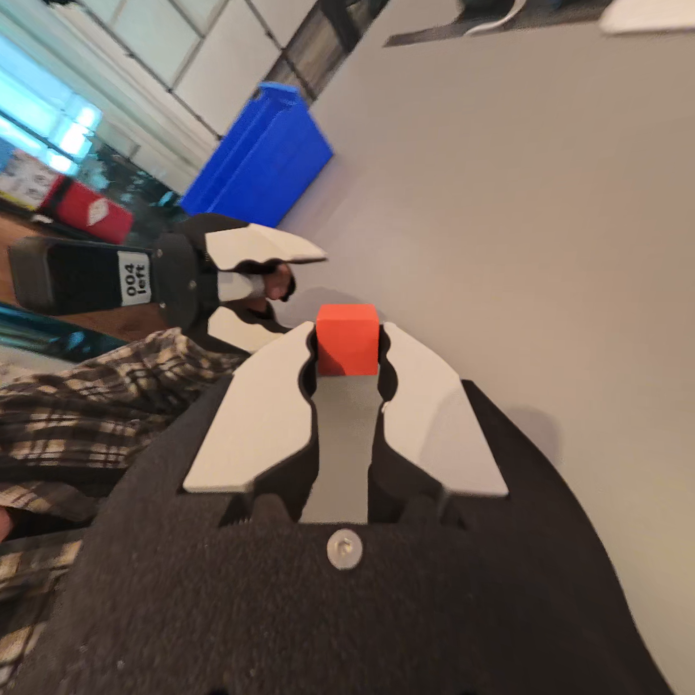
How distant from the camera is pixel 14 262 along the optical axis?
0.16 metres

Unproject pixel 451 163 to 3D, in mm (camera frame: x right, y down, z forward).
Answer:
(115, -202, 321)

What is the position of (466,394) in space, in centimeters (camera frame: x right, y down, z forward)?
(3.6, 1.4, 8.8)

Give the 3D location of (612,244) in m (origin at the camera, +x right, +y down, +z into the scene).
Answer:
(0.184, -0.071, 0.202)

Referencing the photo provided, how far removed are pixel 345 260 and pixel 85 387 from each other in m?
0.38

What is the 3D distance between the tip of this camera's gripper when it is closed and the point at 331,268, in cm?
25.9

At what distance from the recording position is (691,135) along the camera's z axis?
7.75 inches

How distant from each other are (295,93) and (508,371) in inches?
18.59

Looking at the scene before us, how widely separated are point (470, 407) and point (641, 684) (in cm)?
5.2

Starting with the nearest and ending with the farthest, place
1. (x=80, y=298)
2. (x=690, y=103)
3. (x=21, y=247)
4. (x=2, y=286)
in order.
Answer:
1. (x=21, y=247)
2. (x=80, y=298)
3. (x=690, y=103)
4. (x=2, y=286)

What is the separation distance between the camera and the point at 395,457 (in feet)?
0.23

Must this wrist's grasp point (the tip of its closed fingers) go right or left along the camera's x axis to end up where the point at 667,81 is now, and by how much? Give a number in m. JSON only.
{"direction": "right", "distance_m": 0.239}

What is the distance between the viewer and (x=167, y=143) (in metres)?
3.78

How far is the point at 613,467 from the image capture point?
0.16 m

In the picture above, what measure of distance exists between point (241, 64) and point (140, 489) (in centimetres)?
539.6

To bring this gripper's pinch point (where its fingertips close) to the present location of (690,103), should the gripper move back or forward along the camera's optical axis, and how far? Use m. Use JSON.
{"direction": "forward", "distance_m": 0.060}

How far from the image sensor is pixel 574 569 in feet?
0.17

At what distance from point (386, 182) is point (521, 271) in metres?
0.23

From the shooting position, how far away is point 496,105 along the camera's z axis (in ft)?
1.02

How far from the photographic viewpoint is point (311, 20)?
3.78 meters

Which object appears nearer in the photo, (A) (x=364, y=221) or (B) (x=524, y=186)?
(B) (x=524, y=186)

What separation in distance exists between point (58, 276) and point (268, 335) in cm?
11.9

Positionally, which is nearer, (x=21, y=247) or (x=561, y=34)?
(x=21, y=247)

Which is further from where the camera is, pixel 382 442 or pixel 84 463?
pixel 84 463

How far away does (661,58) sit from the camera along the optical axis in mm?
226

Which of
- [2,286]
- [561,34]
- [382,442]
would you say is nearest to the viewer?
[382,442]

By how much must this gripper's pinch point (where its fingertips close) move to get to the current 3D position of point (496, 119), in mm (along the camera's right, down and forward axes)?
(156, -228, 160)
